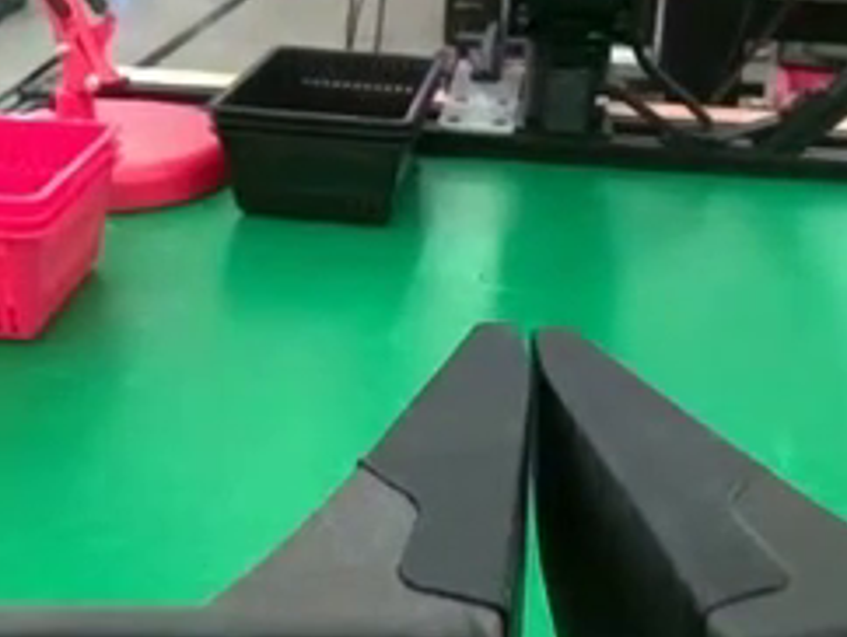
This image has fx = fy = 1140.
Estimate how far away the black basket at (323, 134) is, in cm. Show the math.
Real size ≈ 10.7 cm
Edges: (217, 126), (416, 141)
Size in pixels = √((416 − 217)² + (141 − 126)²) = 200 px
Distance from the camera = focal length × real size ÷ size in pixels = 1140 × 10.7 ÷ 200 = 61.0 cm
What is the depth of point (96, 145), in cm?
52.3
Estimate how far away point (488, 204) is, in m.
0.66
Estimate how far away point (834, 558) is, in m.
0.06
